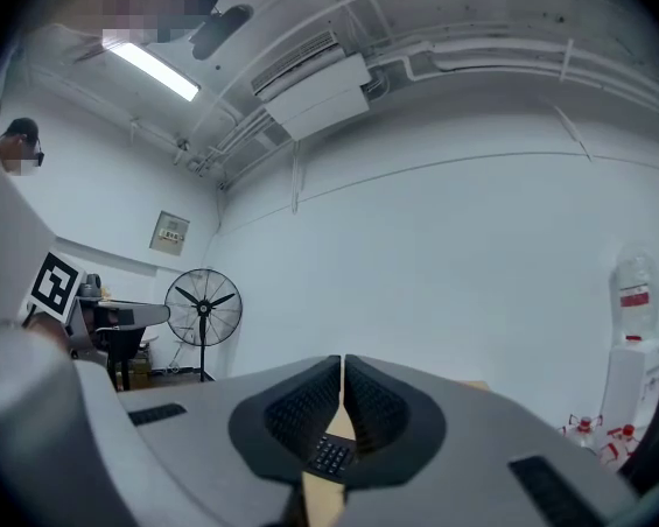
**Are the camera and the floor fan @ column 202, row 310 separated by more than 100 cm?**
Yes.

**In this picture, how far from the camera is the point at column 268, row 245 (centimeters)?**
171.3 cm.

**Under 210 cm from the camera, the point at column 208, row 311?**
Yes.

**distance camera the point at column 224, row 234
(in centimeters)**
236.8 cm.

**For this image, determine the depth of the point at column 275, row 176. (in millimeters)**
2037 mm.

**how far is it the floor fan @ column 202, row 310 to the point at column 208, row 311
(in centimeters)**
5.8 cm.

